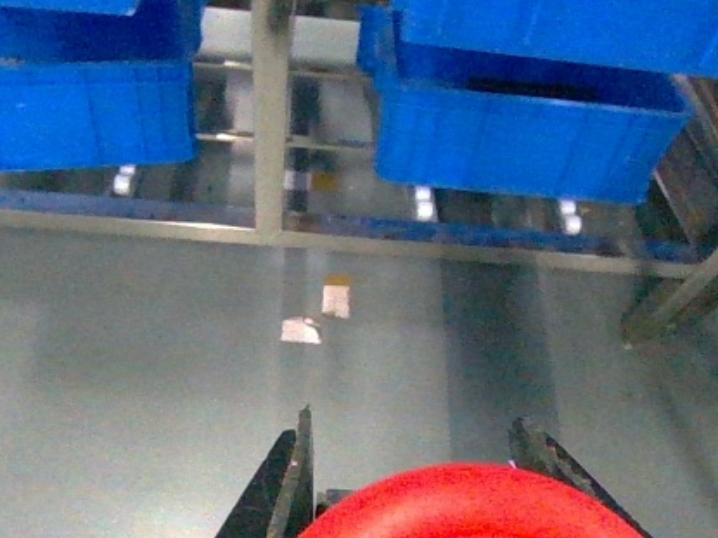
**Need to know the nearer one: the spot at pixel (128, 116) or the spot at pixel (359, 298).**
The spot at pixel (128, 116)

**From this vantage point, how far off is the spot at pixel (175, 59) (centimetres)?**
92.9 cm

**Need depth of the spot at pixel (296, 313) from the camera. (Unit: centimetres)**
122.9 cm

